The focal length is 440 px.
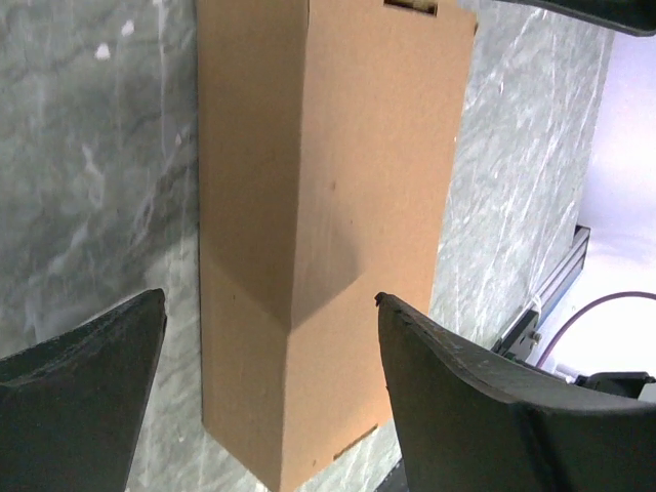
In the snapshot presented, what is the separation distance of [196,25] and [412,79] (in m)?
0.07

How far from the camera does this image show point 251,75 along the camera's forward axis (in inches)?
5.12

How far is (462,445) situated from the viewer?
0.08 meters

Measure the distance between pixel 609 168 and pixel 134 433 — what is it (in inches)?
25.81

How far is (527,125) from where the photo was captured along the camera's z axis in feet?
1.25

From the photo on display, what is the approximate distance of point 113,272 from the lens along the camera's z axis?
5.70 inches

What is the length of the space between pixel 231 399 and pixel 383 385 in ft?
0.22

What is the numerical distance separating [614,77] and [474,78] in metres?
0.36

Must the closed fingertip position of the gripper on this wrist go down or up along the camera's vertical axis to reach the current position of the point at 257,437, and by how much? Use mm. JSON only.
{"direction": "down", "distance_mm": 57}

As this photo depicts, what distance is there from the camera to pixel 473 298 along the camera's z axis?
405mm

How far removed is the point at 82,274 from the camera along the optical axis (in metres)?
0.14

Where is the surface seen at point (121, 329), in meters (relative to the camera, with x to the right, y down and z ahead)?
(-0.051, 0.021, 0.105)

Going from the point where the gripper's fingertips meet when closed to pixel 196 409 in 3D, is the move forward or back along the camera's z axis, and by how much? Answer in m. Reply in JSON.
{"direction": "forward", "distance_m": 0.044}

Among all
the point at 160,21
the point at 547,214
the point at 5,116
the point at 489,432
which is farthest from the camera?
the point at 547,214

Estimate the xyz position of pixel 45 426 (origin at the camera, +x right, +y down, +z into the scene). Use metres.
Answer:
(-0.049, 0.032, 0.072)

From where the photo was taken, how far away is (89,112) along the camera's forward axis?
125 mm

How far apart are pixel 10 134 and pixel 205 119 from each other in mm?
59

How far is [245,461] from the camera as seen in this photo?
0.18m

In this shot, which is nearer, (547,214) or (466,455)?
(466,455)

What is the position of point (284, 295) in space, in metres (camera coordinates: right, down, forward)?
(-0.014, 0.016, 0.141)

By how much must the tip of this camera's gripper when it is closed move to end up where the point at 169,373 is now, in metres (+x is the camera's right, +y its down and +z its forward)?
(-0.045, 0.034, 0.027)

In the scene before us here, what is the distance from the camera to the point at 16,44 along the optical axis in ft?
0.35

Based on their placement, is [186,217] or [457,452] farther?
[186,217]

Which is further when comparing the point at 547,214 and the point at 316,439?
the point at 547,214

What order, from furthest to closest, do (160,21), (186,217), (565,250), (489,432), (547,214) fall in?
(565,250) → (547,214) → (186,217) → (160,21) → (489,432)

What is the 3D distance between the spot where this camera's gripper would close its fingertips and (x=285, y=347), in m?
0.02

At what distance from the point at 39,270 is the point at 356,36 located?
11.7 cm
